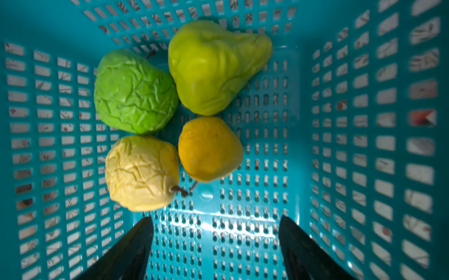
i need the depth for the small orange-yellow toy fruit at (210, 148)
(1) 17.2 cm (2) 12.0 cm (3) 24.5 cm (4) 35.1 cm
2
Estimate depth: the green crinkled toy fruit at (134, 92).
(1) 11.7 cm (2) 40.3 cm (3) 26.7 cm (4) 17.6 cm
1
What would you say the width of the small orange-yellow toy fruit at (210, 148) is?
(1) 11.1 cm (2) 7.6 cm (3) 3.5 cm (4) 5.1 cm
4
What distance is there between the yellow-green toy pear at (211, 65) and the pale yellow crinkled toy fruit at (142, 172)?
(1) 18.7 cm (2) 4.2 cm (3) 2.0 cm (4) 8.9 cm
4
Please work out how wide the pale yellow crinkled toy fruit at (142, 172) is.
(1) 5.9 cm (2) 10.9 cm
1
